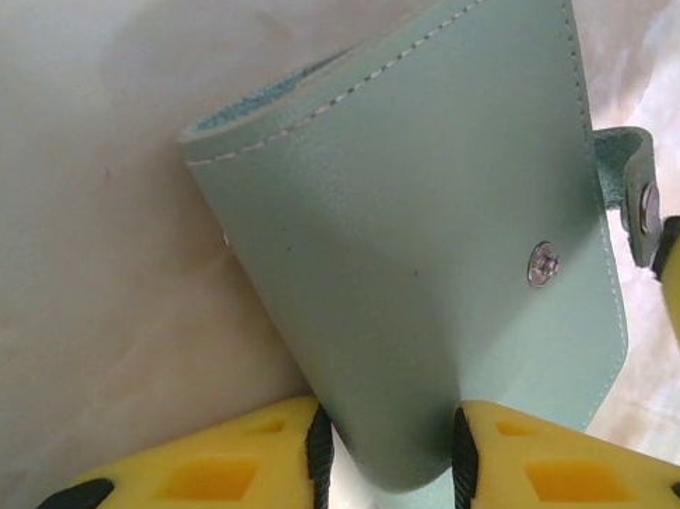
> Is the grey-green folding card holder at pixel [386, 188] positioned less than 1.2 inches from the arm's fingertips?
No.
